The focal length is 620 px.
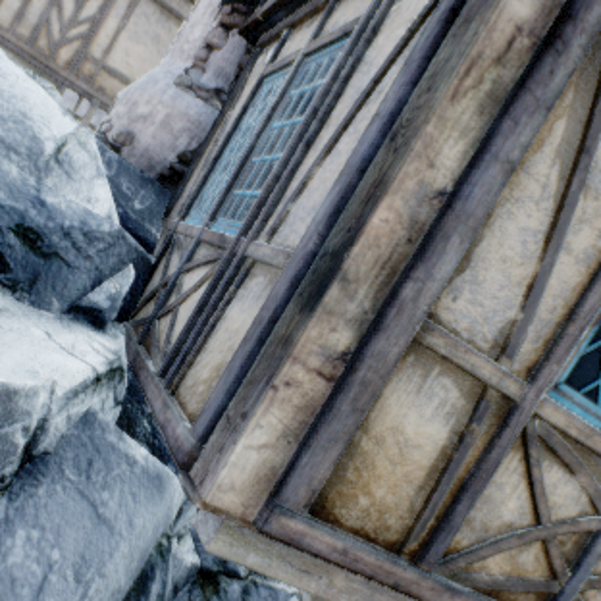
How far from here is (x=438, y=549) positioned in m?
2.80

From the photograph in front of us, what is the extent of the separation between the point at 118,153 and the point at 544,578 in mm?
4967

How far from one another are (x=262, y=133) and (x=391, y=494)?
2682 mm

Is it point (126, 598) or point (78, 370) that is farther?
point (126, 598)

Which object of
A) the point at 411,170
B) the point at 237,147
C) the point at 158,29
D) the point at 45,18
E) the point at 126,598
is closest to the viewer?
the point at 411,170

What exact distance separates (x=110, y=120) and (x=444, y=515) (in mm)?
5030

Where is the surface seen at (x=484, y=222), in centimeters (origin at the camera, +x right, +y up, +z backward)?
(71, 30, -262)

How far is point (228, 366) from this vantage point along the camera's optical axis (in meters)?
2.74

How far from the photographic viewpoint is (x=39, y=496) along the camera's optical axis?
3.13 metres

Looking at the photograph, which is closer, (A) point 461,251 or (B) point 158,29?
(A) point 461,251

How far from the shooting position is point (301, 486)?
8.11 feet

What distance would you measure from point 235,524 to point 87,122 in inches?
480

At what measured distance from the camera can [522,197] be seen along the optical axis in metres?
2.67

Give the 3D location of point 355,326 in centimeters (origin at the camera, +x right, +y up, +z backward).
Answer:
(20, -11, -251)

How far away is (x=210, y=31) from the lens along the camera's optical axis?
6.21 meters

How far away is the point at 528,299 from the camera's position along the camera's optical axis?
2.75 metres

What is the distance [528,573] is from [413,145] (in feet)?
6.96

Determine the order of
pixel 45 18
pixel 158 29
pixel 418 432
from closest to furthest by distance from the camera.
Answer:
pixel 418 432 < pixel 45 18 < pixel 158 29

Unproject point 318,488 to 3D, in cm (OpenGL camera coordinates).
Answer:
(6, -77, -250)

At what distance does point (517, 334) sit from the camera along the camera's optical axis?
9.06 ft

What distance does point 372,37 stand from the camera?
3427mm

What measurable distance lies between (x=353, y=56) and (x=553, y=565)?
2776 millimetres
